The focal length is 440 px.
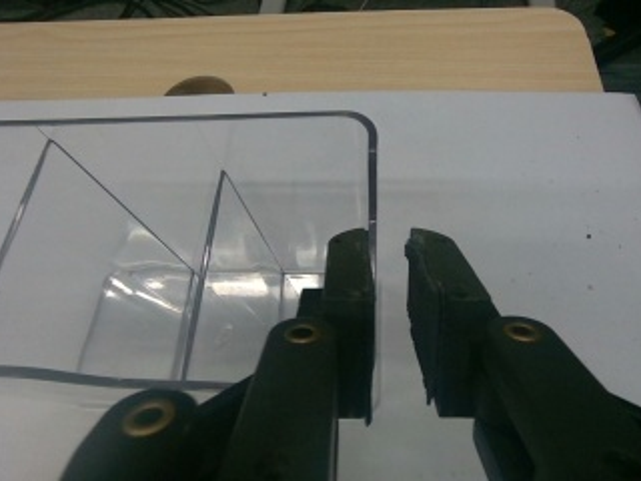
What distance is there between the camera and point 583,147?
0.203 meters

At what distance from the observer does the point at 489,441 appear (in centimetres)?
6.9

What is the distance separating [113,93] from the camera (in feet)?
0.961

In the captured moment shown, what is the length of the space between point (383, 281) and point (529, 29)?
0.202 meters

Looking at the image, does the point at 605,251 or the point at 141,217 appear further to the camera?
the point at 141,217

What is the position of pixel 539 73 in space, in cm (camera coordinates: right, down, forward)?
(13.1, -10.0, 25.1)

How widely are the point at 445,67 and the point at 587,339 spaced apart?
7.04 inches

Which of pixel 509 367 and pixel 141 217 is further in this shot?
pixel 141 217

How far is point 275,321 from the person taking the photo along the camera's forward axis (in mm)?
187

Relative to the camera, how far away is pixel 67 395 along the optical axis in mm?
185

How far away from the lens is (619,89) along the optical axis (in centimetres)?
96.5

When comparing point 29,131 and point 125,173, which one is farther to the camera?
point 29,131

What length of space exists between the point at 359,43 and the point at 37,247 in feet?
0.721

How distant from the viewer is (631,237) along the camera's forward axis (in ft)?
0.591

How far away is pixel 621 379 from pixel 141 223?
22.0 cm

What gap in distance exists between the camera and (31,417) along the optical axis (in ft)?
0.601

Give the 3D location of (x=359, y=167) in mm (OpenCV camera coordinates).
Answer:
(20, -36, 216)
